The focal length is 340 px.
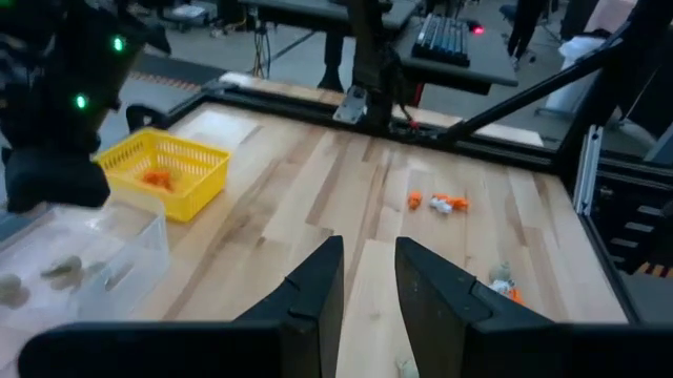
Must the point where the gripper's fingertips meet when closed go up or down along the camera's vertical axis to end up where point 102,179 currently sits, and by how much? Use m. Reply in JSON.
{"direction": "up", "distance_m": 0.030}

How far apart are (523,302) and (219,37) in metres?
4.306

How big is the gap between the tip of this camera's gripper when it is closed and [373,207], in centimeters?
40.0

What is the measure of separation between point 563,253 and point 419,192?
0.216 meters

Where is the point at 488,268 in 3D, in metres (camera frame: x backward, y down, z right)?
(-0.435, 0.098, 0.191)

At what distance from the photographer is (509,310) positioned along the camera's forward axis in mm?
62

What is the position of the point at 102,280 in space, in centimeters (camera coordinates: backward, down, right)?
(-28.6, 7.5, -20.1)

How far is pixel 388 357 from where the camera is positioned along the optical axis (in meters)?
0.330

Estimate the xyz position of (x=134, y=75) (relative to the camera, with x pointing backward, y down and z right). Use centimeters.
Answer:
(-290.3, -100.9, -176.7)

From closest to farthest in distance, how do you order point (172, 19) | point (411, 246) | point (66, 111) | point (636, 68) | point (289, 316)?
1. point (289, 316)
2. point (411, 246)
3. point (66, 111)
4. point (636, 68)
5. point (172, 19)

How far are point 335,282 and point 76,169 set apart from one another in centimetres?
28.5

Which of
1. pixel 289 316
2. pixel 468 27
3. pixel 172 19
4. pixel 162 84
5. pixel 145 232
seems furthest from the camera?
pixel 172 19

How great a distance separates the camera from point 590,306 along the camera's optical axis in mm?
403

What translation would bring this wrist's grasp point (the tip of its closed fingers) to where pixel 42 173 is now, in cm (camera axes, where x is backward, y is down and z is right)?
(-13.5, -3.2, -22.6)

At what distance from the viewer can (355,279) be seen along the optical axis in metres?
0.401

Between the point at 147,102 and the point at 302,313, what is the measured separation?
9.692 ft

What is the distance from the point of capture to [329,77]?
2.764m

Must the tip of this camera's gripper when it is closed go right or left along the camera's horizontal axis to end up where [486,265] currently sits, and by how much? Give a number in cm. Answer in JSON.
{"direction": "right", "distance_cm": 18.0}

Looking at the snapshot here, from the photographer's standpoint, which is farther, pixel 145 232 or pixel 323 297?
pixel 145 232

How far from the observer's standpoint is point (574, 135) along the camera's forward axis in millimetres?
586

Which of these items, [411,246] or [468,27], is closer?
[411,246]

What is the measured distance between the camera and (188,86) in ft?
9.222

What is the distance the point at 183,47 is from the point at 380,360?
13.173 ft

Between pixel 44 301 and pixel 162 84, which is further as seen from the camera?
pixel 162 84

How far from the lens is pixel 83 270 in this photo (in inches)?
14.52

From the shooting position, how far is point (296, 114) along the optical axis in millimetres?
696

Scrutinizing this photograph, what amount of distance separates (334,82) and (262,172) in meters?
2.401
